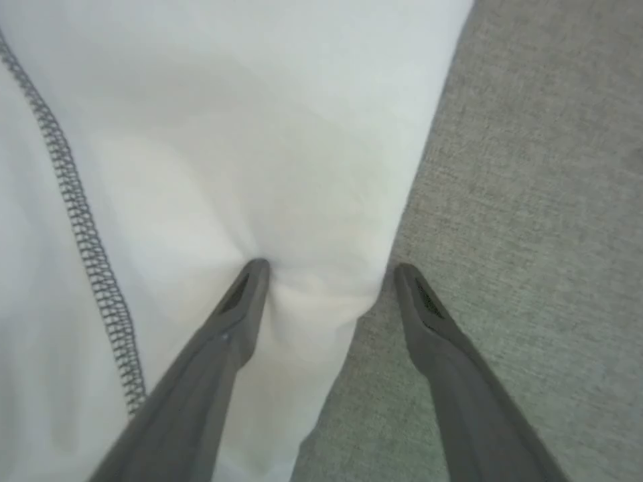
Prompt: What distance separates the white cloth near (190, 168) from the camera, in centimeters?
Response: 10.8 cm

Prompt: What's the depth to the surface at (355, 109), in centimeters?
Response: 10.2 cm

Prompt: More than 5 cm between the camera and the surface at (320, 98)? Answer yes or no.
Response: yes

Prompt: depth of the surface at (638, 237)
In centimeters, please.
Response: 8.8 cm

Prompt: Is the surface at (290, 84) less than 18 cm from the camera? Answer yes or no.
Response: yes

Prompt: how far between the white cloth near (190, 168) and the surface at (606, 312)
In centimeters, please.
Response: 13.0 cm

